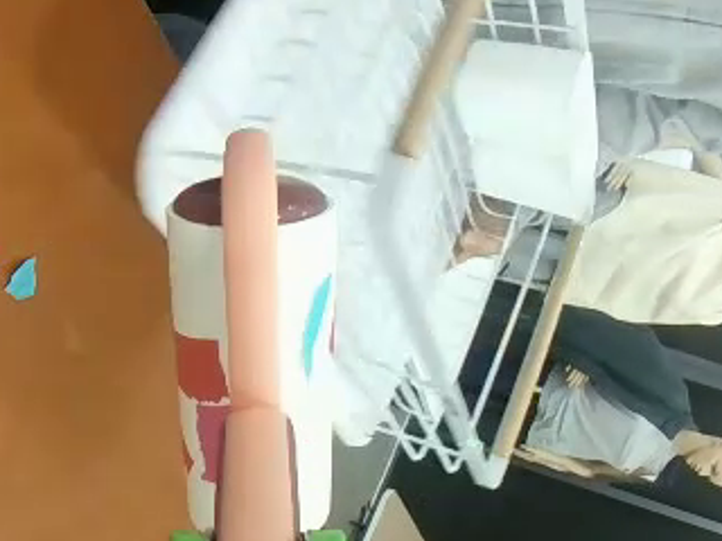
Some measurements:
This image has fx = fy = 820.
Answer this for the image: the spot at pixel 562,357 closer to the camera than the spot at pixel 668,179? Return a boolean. false
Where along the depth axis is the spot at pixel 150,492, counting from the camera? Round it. roughly 28 in
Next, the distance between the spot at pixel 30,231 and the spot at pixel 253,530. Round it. roughly 16 in
